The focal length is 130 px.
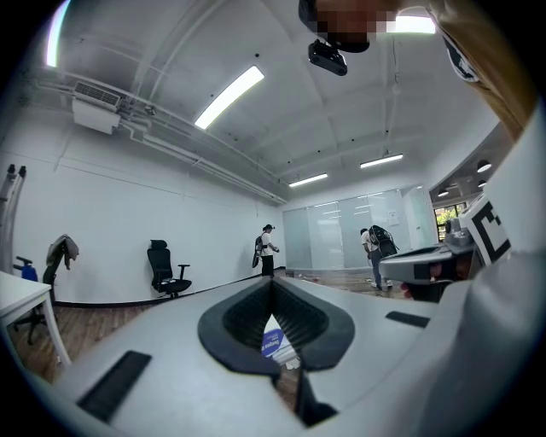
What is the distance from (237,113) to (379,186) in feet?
15.06

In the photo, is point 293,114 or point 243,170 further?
point 243,170

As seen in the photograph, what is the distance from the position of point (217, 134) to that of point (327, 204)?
403.5 cm

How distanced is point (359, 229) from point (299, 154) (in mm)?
3064

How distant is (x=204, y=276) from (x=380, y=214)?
5153 millimetres

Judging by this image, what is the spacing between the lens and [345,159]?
3790mm

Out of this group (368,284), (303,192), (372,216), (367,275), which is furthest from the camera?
(303,192)

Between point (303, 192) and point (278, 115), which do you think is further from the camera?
point (303, 192)

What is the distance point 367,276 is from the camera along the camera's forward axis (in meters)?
2.79

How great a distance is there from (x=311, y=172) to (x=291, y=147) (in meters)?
1.53

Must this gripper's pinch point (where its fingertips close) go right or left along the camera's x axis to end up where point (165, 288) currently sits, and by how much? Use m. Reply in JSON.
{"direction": "left", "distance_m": 1.611}

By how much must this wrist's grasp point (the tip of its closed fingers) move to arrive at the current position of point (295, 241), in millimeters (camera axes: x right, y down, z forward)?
(914, 901, 4744)

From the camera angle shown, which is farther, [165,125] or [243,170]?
[243,170]

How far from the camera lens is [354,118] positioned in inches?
92.12

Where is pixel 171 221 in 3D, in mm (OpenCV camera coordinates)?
(-1889, 98, 2090)

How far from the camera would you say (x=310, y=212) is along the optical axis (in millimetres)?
4704

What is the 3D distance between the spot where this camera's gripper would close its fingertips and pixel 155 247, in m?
2.53

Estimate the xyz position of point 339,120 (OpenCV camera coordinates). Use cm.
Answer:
(163.0, -231.4, 248.4)

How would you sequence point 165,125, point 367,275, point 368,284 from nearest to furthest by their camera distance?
1. point 165,125
2. point 368,284
3. point 367,275

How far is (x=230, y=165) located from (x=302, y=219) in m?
3.15

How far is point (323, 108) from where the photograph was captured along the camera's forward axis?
2.15 m

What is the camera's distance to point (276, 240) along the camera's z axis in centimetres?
494.3

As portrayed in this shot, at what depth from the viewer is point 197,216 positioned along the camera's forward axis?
2567mm

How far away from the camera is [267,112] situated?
228.8 cm

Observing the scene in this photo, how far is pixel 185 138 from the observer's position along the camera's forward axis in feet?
7.21

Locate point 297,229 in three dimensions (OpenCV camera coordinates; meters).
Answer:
(0.989, 0.495, 4.888)

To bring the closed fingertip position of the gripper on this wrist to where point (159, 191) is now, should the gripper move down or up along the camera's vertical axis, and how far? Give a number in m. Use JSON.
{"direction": "up", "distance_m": 0.513}
